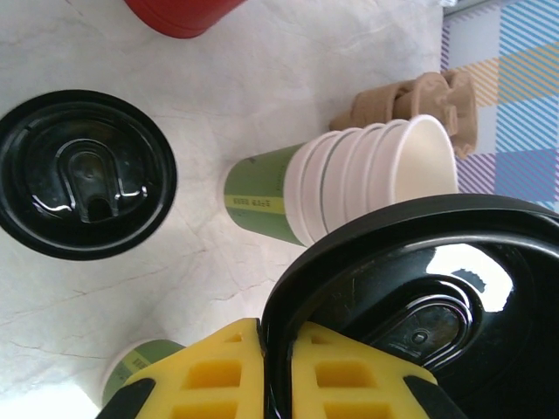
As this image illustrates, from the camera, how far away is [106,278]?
240mm

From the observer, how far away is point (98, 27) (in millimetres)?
232

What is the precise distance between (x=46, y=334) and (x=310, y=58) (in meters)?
0.350

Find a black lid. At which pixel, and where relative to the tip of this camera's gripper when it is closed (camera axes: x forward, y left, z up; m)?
[419, 298], offset (0.003, -0.040, 0.011)

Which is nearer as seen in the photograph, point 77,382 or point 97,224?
point 97,224

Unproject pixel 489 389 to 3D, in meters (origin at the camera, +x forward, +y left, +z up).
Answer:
(0.110, -0.070, -0.058)

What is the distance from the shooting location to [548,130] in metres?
0.565

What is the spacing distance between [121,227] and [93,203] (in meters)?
0.020

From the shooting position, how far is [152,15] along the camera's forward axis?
244mm

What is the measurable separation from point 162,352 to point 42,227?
0.111 m

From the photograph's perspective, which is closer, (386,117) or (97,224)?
(97,224)

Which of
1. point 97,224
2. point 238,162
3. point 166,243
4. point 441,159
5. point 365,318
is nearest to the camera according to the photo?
point 365,318

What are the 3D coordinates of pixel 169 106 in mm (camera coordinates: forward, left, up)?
(269, 82, 82)

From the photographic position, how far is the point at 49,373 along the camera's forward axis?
218mm

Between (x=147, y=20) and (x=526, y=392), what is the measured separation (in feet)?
0.976

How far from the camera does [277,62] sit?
0.345 metres

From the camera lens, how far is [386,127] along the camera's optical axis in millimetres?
189

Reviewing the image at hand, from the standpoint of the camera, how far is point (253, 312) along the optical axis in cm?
33.4
